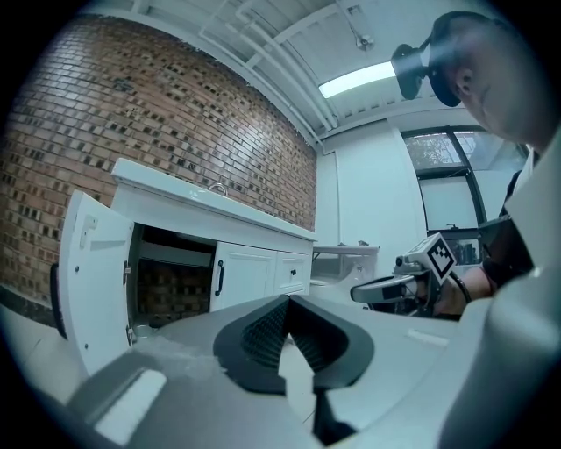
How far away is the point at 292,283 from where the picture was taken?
722 millimetres

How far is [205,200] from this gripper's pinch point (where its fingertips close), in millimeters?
375

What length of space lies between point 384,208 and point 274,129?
158.8 centimetres

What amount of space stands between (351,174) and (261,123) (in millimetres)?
1351

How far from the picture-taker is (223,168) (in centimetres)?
90.2

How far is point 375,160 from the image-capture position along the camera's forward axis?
1.492 meters

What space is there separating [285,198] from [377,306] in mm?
1318

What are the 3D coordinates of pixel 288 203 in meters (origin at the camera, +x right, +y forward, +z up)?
(0.064, 1.466, 0.260)

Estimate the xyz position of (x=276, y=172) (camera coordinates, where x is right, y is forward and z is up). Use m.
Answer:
(-0.069, 1.336, 0.569)

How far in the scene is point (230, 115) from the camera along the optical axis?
0.925 m

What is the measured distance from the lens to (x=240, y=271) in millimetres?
485

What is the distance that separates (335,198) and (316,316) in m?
1.903

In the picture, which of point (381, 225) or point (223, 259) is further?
point (381, 225)

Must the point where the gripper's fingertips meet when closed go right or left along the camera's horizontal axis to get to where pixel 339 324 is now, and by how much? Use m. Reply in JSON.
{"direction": "right", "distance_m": 0.022}

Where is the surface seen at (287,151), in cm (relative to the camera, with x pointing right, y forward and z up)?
(4.8, 149.8, 92.2)

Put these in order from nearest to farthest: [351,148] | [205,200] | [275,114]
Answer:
[205,200], [275,114], [351,148]

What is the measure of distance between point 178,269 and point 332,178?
2.074 m

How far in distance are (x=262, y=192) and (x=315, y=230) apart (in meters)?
1.027

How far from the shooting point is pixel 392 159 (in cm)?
133.9

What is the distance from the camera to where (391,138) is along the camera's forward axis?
1.362 metres

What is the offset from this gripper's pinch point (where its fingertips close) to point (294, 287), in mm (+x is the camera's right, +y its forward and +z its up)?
(62, 628, -307)

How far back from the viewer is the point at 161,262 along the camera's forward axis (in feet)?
1.834

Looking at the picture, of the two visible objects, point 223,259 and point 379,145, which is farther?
point 379,145

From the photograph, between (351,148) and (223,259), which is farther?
(351,148)

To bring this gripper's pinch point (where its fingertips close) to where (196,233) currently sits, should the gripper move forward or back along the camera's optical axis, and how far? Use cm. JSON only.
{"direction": "forward", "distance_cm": 26.9}

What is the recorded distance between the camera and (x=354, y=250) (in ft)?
3.470

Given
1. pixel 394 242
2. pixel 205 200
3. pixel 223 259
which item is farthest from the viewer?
pixel 394 242
